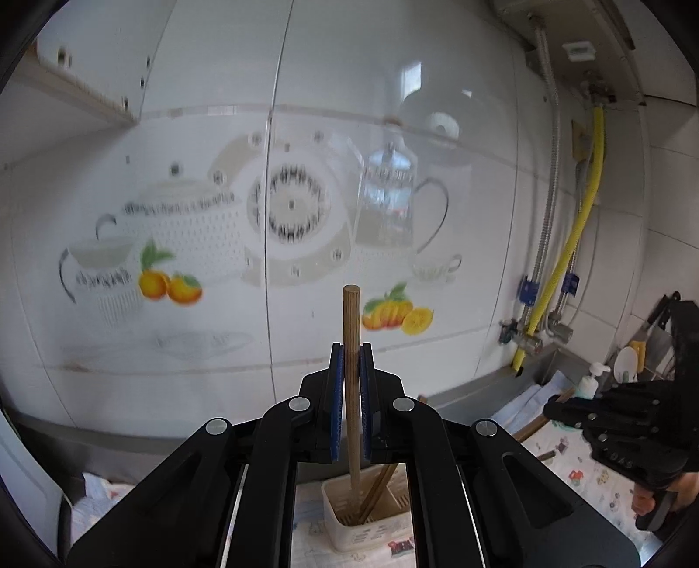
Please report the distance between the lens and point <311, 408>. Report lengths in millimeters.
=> 76 mm
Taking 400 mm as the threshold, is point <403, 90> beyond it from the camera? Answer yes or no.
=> no
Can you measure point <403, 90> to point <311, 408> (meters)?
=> 0.287 m
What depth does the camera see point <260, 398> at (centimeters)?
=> 27.5 cm
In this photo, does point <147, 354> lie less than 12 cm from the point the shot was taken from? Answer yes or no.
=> no
